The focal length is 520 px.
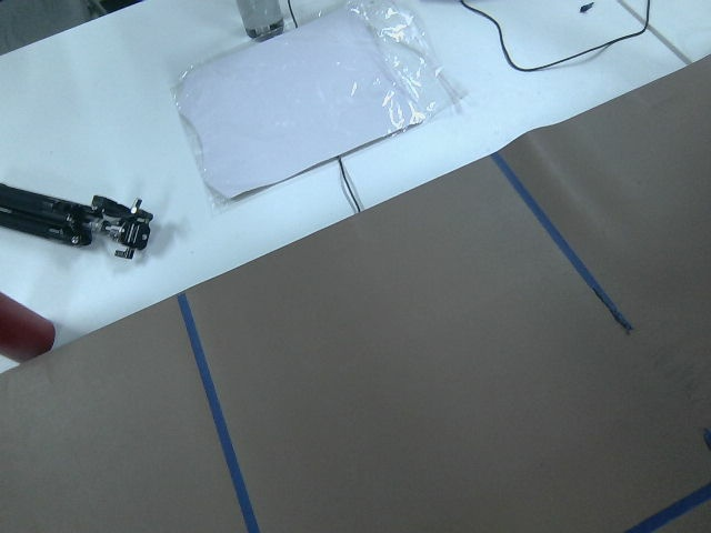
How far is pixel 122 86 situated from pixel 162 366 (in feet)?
1.88

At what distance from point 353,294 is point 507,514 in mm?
255

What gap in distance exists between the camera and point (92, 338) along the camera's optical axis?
570mm

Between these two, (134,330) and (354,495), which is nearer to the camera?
(354,495)

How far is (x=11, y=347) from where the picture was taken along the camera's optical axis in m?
0.62

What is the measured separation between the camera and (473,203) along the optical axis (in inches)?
23.43

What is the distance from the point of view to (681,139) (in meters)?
0.61

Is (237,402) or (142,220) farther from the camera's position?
(142,220)

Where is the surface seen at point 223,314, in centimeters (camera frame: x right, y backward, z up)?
(-14.5, -56.5, -5.0)

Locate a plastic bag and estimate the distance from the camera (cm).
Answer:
(300, 100), 83.1 cm

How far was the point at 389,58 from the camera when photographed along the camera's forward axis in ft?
2.81

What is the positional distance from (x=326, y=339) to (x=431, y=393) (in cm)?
12.1

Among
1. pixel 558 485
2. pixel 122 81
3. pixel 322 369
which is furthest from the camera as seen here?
pixel 122 81

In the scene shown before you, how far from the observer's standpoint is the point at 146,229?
0.74m

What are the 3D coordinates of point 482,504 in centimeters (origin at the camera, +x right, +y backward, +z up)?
(11.2, -45.6, -20.8)

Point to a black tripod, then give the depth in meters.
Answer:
[77, 221], 0.734 meters

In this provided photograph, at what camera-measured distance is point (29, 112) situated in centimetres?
87.6

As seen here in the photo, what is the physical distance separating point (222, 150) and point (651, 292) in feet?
2.02

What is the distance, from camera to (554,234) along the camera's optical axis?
568mm
